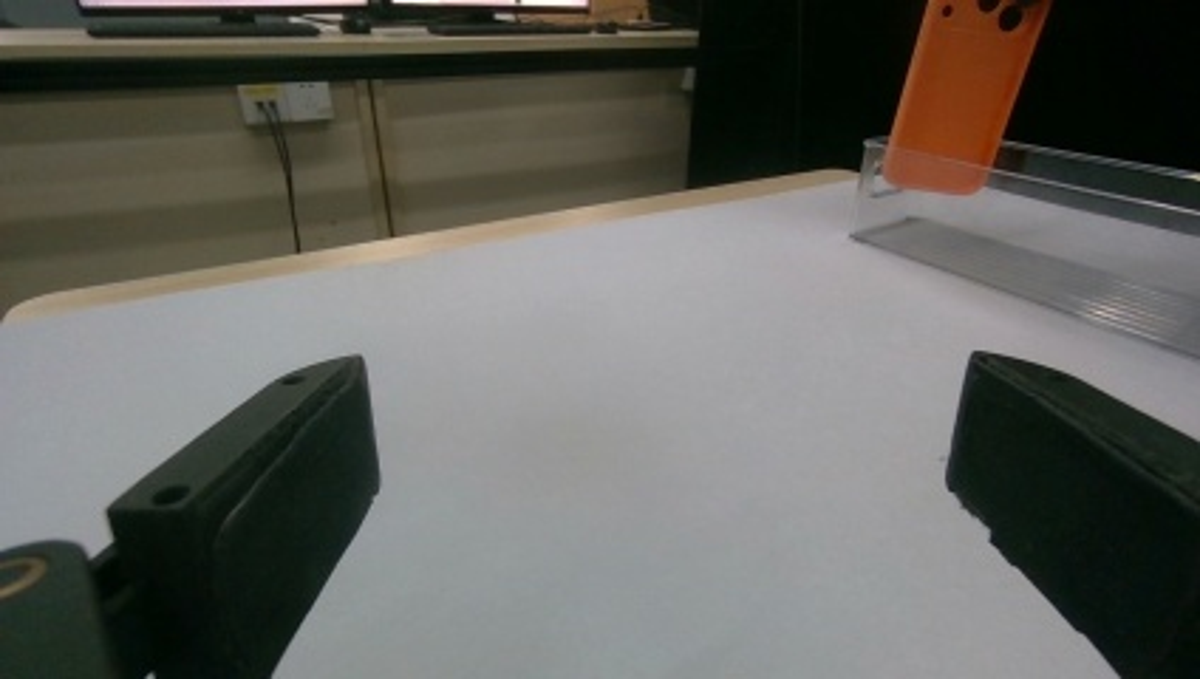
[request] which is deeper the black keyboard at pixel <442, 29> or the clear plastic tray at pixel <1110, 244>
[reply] The black keyboard
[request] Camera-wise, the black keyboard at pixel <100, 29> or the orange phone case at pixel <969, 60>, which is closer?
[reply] The orange phone case
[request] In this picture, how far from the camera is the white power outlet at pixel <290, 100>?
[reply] 1268 mm
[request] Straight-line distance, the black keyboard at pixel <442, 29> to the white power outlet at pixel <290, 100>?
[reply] 488 mm
